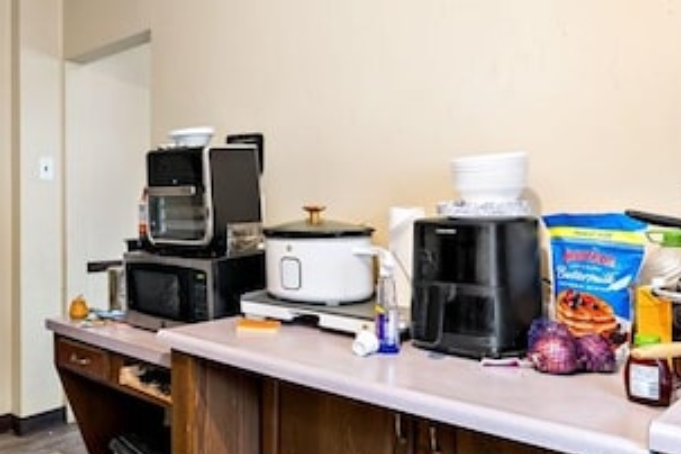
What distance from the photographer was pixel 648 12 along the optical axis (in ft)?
5.71

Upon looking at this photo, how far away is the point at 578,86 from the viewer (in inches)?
72.5

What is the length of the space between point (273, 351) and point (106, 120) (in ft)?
8.34

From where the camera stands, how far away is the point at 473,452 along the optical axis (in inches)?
64.4

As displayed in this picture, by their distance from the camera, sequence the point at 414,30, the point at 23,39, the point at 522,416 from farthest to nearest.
the point at 23,39 > the point at 414,30 > the point at 522,416

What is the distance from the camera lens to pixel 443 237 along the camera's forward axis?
1.66m

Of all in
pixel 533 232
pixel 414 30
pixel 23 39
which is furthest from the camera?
pixel 23 39

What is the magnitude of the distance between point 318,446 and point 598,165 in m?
1.04

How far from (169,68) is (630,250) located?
201 cm

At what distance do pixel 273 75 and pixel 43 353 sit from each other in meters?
2.10

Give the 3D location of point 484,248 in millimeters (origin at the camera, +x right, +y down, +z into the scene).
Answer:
(308, 47, 1610)

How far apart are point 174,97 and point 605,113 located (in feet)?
5.81

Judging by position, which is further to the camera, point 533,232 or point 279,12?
point 279,12

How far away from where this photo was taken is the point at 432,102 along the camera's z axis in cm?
209

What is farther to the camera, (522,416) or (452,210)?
(452,210)

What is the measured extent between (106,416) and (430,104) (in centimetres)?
170

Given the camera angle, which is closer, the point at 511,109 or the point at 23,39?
the point at 511,109

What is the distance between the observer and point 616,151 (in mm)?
1794

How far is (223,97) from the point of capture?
8.78 ft

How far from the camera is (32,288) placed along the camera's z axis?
3384 mm

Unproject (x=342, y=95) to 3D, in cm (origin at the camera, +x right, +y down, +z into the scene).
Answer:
(-1, -45, 229)

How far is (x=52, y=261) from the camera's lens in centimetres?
347

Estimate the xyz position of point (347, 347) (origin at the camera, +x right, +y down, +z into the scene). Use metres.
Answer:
(0.00, 0.30, 1.71)
